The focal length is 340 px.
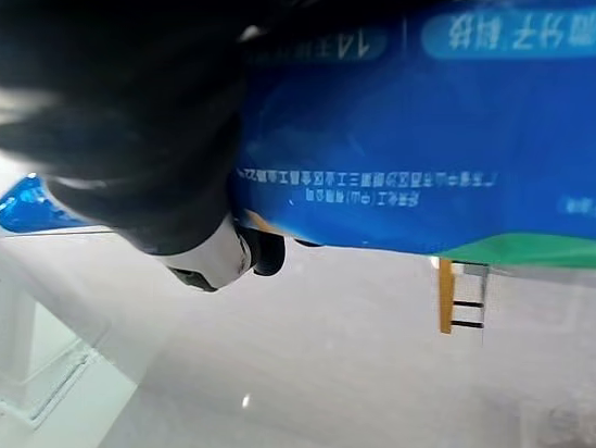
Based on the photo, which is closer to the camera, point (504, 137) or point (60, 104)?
point (60, 104)

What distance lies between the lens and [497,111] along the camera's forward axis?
3.25 inches

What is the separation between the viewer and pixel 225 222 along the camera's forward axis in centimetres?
9.0

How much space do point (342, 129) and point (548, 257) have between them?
5.3 centimetres

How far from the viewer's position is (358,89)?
8.0 centimetres

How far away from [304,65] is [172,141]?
0.039m

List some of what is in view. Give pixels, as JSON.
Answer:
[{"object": "tube", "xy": [509, 128]}]

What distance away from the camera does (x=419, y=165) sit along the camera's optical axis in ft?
0.291

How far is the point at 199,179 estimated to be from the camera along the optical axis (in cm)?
7.5

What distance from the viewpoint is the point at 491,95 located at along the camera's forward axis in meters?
0.081

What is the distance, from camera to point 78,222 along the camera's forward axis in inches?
3.83

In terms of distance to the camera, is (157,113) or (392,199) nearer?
(157,113)

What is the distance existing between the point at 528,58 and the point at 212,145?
0.065 metres

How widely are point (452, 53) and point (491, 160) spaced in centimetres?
2.6

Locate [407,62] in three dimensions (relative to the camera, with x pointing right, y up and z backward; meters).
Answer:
(0.023, 0.034, -0.076)

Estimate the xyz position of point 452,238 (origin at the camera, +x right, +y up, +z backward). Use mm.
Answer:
(37, -4, -84)

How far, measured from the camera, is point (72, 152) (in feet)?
0.200

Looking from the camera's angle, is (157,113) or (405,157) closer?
(157,113)
